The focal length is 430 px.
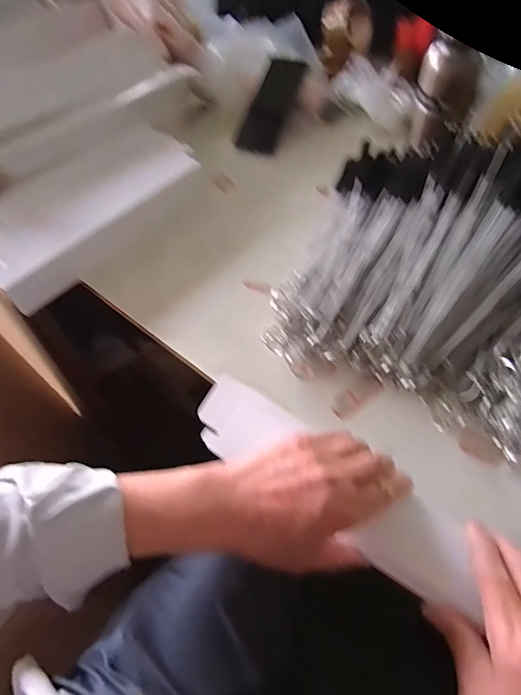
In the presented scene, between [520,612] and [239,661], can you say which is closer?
[520,612]

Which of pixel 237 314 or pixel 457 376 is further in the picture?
pixel 237 314

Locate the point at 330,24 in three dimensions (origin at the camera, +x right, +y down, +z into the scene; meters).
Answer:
(0.120, -0.557, 0.733)

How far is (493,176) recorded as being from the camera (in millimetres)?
458

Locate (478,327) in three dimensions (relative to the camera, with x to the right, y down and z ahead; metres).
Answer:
(0.218, -0.020, 0.426)

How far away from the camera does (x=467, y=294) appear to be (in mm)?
430

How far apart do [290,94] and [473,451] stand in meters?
0.586

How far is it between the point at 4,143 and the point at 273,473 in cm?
60.2

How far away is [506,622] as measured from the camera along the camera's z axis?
260 millimetres

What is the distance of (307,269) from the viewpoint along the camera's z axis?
0.500 meters

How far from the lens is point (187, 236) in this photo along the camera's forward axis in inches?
23.49

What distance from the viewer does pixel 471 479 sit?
38.7cm

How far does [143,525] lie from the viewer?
0.287m

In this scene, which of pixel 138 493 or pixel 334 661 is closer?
pixel 138 493

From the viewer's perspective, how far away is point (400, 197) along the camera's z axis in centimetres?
50.2

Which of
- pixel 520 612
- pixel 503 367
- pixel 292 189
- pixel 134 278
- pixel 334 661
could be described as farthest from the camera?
pixel 292 189

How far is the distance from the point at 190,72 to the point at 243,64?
0.280ft

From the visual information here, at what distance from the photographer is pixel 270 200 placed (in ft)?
2.102

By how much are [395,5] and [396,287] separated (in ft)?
2.281

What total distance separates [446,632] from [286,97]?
706mm

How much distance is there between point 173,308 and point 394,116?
460 mm

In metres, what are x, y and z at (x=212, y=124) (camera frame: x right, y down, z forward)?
(-0.079, -0.367, 0.702)

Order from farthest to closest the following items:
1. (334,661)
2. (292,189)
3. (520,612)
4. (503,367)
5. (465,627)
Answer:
1. (292,189)
2. (334,661)
3. (503,367)
4. (465,627)
5. (520,612)
